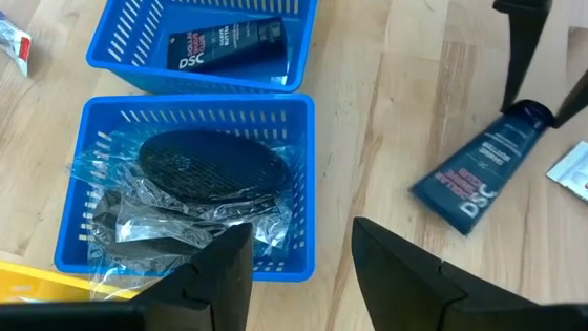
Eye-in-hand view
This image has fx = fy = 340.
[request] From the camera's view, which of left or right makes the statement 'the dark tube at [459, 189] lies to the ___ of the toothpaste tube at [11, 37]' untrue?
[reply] left
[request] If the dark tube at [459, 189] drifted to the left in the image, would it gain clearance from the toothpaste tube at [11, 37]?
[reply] no
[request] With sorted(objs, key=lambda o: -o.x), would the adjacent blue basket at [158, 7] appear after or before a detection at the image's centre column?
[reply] after
